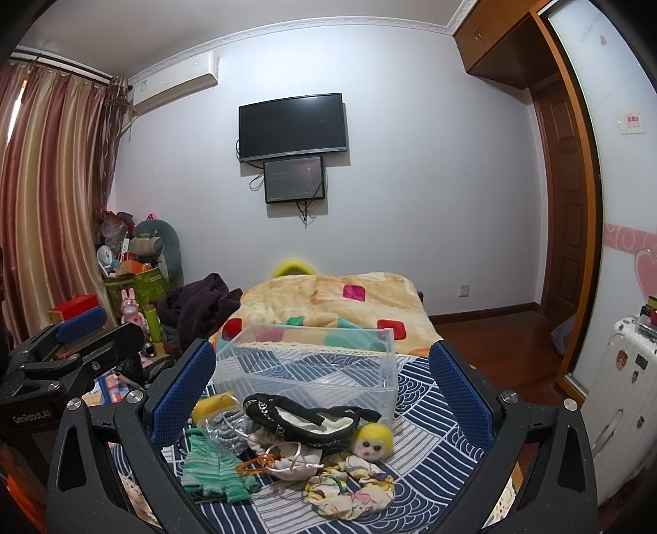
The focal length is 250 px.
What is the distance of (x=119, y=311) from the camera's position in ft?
4.593

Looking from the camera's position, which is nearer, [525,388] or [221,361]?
[221,361]

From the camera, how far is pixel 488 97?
1323 millimetres

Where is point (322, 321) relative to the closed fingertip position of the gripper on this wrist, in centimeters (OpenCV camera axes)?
(0.3, 10.1, 59.6)

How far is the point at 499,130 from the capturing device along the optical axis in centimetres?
138.6

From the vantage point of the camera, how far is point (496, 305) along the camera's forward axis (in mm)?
1731

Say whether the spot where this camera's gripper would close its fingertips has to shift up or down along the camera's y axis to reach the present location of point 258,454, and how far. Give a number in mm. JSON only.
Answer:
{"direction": "down", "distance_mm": 154}

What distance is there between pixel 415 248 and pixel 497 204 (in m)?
0.778

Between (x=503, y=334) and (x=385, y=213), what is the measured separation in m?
1.254

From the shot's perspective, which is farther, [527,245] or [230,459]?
[527,245]

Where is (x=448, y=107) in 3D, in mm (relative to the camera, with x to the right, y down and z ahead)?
(925, -1208, 1391)

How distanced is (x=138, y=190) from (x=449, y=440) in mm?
2389

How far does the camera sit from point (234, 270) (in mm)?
1769

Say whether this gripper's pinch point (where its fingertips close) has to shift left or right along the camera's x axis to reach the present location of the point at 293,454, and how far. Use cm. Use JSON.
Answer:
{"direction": "left", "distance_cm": 2.8}

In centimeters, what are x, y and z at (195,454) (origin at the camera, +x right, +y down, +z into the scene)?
(-13.2, 19.1, 19.1)

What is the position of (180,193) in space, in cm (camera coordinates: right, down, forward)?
(-106.7, -60.5, 164.8)

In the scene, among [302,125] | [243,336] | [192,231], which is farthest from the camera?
[192,231]

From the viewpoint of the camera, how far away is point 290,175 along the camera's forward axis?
152.1 centimetres

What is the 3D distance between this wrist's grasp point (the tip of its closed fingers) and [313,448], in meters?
0.157

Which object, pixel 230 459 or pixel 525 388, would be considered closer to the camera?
pixel 230 459

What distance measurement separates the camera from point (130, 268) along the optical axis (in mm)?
1305

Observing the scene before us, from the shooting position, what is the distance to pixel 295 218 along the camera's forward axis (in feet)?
5.446

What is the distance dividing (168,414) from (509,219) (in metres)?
2.176

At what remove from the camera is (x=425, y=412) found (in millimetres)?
286

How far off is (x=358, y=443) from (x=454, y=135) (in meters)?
1.922

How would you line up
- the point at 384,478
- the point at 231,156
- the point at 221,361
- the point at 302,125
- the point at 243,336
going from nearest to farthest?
the point at 384,478, the point at 221,361, the point at 243,336, the point at 302,125, the point at 231,156

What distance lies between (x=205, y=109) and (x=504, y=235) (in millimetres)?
2489
